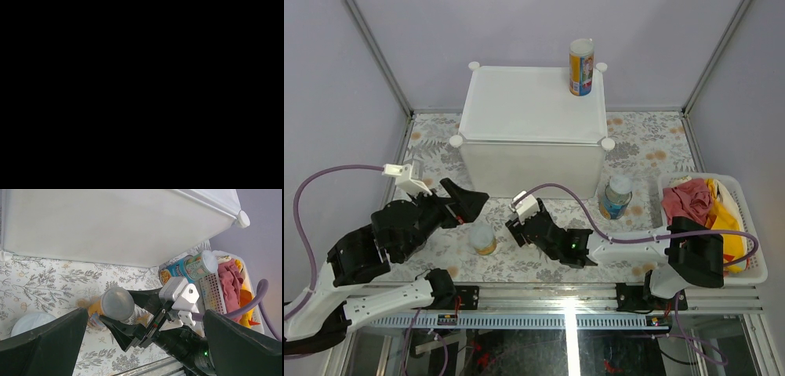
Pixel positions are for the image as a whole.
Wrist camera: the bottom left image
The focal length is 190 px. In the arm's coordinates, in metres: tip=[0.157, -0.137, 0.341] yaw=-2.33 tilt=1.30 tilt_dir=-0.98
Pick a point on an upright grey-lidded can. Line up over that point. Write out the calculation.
Upright grey-lidded can: pixel (116, 305)
Spot straight below the gripper: (47, 342)
Error right in the picture ~ 0.077 m
Error up in the picture ~ 0.061 m
Picture right, in the arm's axes = (cos(yaw), sin(yaw)) = (cos(-2.33), sin(-2.33)) = (-0.688, -0.725)
Picture up, in the arm's axes = (-sin(yaw), cos(yaw)) = (0.725, -0.688)
Move = error right * picture right + error up * picture up = 0.077 * (-0.688, -0.725) + 0.061 * (0.725, -0.688) = (-0.009, -0.098) m
New position = tip + move = (0.157, -0.137) + (-0.009, -0.098) = (0.148, -0.235) m
Length of the move = sqrt((-0.009)**2 + (-0.098)**2) = 0.098 m
Lined up to begin with (within 0.02 m)? 0.098 >= 0.02, so no
